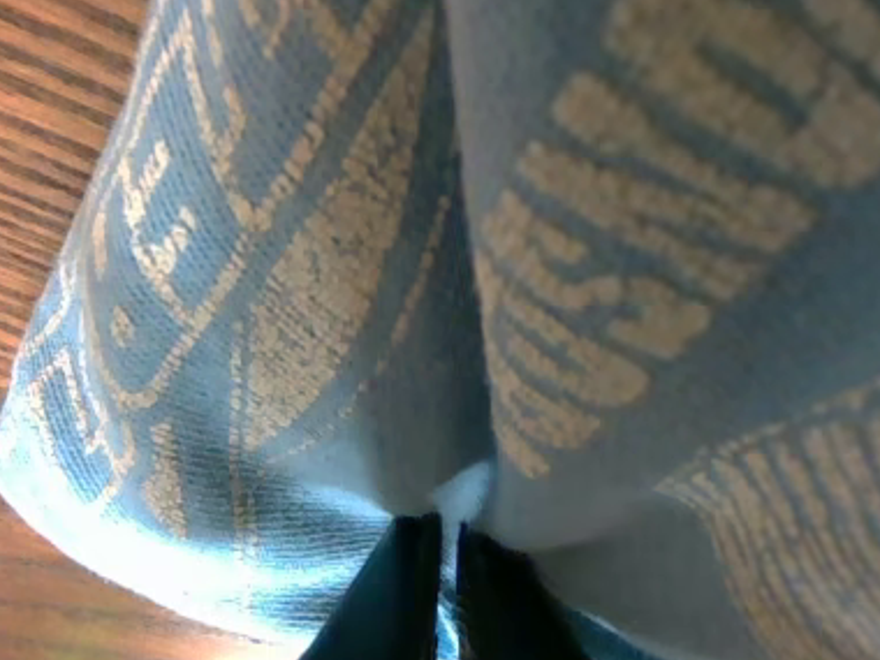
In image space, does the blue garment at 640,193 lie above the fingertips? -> yep
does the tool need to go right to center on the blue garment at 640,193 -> yep
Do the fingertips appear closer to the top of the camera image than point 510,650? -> yep
